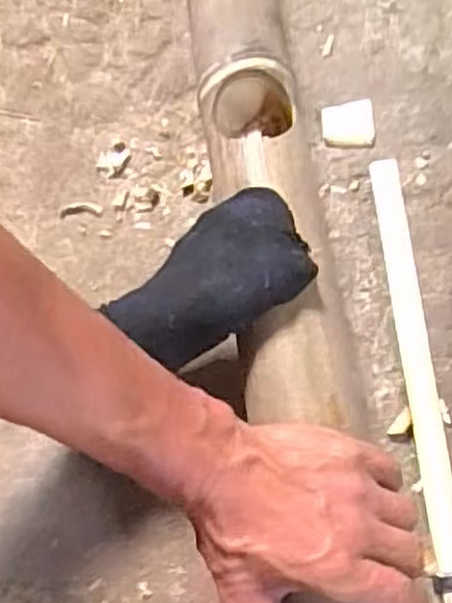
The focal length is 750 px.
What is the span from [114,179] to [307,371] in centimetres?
29.3

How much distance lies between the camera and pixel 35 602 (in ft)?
1.78

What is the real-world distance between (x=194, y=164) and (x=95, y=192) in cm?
8.9

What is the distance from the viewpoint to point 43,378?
343 mm

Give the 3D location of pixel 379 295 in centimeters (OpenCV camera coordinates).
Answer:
(12.4, -0.4, 59.1)

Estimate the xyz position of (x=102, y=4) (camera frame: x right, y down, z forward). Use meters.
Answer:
(-0.115, -0.284, 0.754)

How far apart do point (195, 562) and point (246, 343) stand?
0.17m

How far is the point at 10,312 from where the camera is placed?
32.9cm

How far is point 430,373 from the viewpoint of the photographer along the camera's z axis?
1.833 feet

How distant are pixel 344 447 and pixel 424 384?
0.16m

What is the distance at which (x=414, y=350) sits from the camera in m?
0.57

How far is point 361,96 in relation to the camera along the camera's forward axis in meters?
0.67

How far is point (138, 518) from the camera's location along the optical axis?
0.56m

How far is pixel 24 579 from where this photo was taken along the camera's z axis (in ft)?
1.81

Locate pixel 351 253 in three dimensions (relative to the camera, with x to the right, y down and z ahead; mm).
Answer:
(105, -39, 611)

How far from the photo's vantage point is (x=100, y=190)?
667mm
